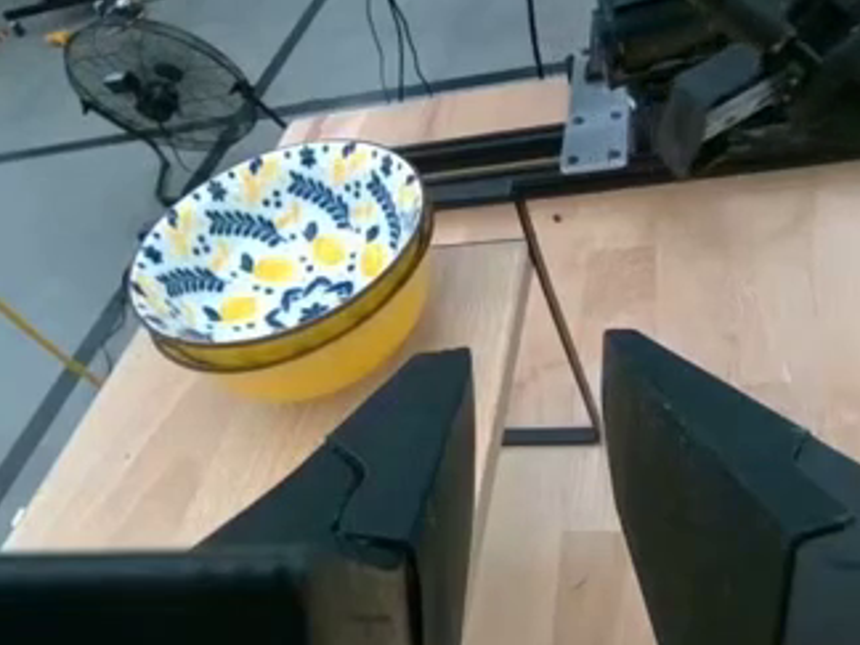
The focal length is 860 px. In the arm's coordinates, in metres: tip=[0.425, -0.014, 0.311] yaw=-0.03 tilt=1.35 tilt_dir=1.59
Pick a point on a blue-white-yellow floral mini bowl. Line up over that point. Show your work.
Blue-white-yellow floral mini bowl: at (277, 280)
Where the gripper would land: below the image
Error right in the image ≈ -0.120 m
Error up in the image ≈ 0.214 m
Image right, in the arm's axes = (cos(yaw), sin(yaw)) = (cos(-0.03), sin(-0.03)) = (1.000, -0.030)
Image up, in the arm's axes = (-sin(yaw), cos(yaw)) = (0.030, 1.000)
Move = error right × image right + error up × image up = -0.120 × (1.000, -0.030) + 0.214 × (0.030, 1.000) = (-0.114, 0.218) m
Target = tip + move = (0.425, -0.014) + (-0.114, 0.218) = (0.311, 0.204) m
Length of the move = √((-0.114)² + 0.218²) = 0.246 m
Lined up already (within 0.02 m)? 0.246 ≥ 0.02, so no
